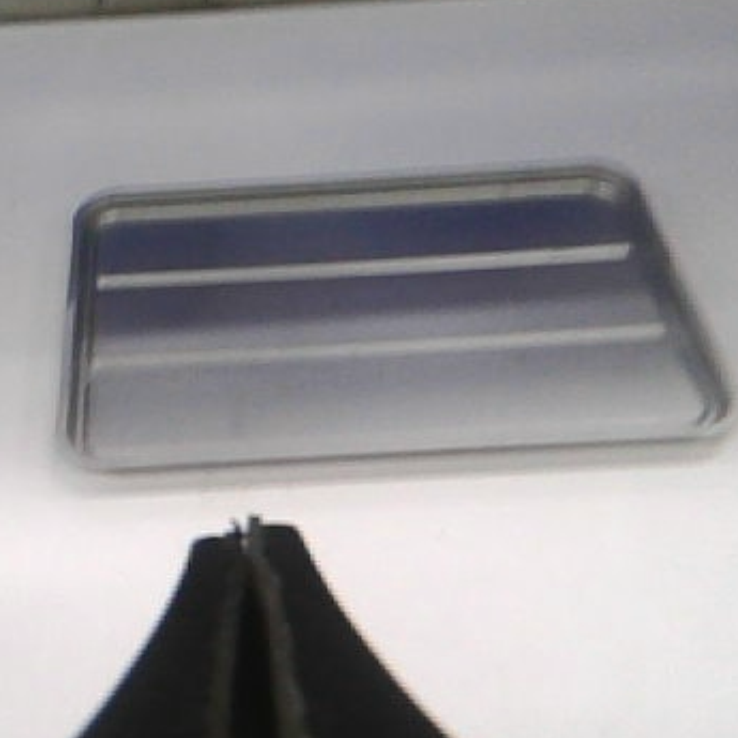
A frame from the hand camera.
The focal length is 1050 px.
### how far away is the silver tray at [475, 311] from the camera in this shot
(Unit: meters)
Relative to the camera, the silver tray at [475, 311] sits at a depth of 0.407 m.

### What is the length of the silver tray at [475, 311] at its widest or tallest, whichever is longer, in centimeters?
The real-world length of the silver tray at [475, 311] comes to approximately 23.5 cm.

